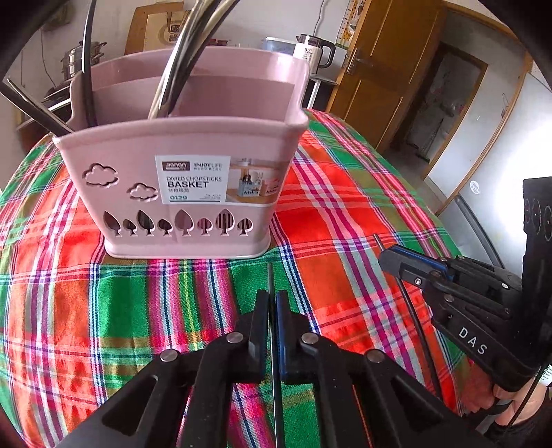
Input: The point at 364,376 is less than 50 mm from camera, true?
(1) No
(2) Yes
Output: (1) No
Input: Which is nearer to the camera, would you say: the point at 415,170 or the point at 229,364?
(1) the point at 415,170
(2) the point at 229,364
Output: (2) the point at 229,364
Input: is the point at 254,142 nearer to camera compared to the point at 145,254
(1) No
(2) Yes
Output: (2) Yes
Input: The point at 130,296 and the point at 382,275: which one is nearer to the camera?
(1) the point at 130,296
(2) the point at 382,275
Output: (1) the point at 130,296
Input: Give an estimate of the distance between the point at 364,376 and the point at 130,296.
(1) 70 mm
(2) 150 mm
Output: (2) 150 mm
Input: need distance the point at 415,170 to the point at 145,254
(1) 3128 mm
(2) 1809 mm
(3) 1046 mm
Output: (1) 3128 mm
